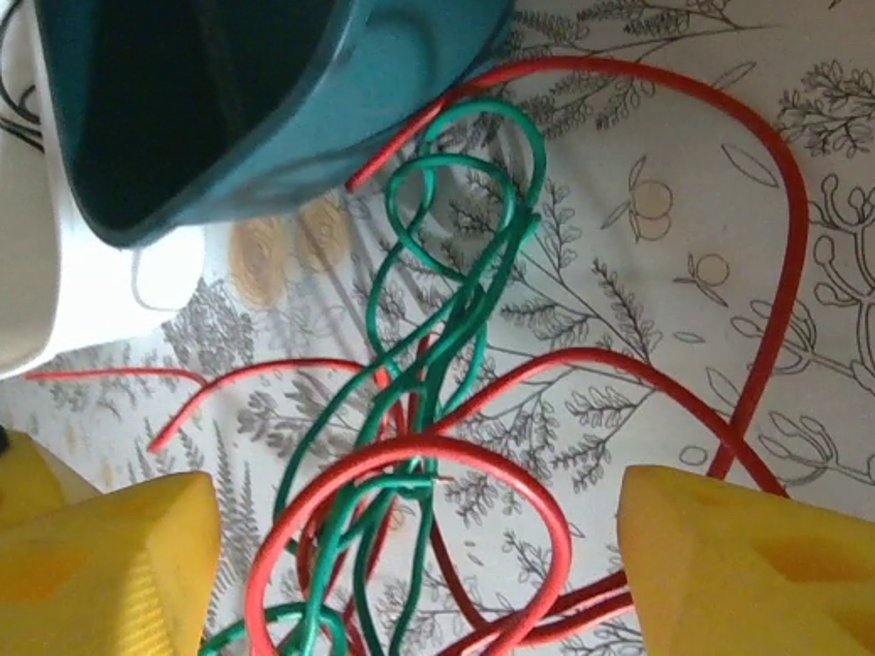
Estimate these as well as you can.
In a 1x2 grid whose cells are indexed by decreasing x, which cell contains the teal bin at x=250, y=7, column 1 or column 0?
column 1

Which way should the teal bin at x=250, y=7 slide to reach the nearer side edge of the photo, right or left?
left

